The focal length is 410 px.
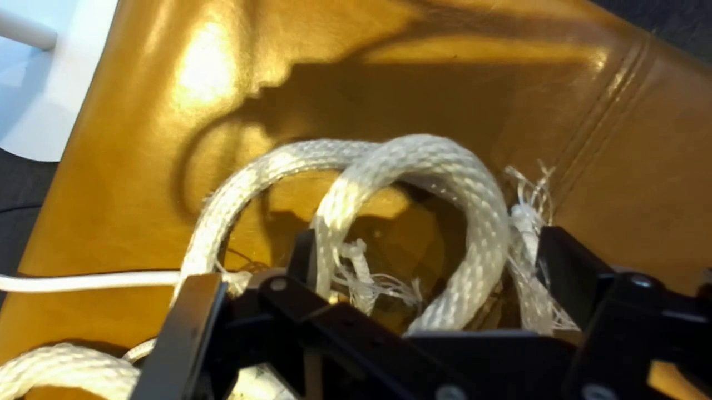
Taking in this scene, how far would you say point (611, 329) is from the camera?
89mm

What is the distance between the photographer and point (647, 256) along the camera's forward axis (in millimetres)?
184

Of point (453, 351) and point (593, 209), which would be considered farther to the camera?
point (593, 209)

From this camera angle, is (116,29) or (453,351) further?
(116,29)

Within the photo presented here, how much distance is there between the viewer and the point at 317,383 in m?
0.099

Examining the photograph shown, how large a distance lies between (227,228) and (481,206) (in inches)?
4.50

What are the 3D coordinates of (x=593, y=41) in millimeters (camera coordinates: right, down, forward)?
(107, -71, 183)

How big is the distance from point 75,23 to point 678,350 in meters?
1.208

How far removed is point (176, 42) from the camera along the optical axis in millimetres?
192

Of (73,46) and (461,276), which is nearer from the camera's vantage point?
(461,276)

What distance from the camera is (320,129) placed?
0.637 feet

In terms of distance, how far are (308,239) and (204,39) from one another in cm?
11.5

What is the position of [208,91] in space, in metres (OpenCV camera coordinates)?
(-0.070, -0.052, 0.194)

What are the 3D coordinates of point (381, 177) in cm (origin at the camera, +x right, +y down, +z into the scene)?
(1.1, -1.0, 16.9)

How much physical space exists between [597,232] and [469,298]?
0.225 feet

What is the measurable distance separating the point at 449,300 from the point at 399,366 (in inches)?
4.23

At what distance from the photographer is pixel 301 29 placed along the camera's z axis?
0.191 metres

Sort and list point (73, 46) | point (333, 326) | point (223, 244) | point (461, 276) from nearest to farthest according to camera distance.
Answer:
1. point (333, 326)
2. point (461, 276)
3. point (223, 244)
4. point (73, 46)

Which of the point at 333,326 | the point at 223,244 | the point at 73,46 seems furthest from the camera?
the point at 73,46

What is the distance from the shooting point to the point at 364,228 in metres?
0.197

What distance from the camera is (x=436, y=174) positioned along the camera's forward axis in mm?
171

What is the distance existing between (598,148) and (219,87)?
0.178 metres

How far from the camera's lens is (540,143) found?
188mm
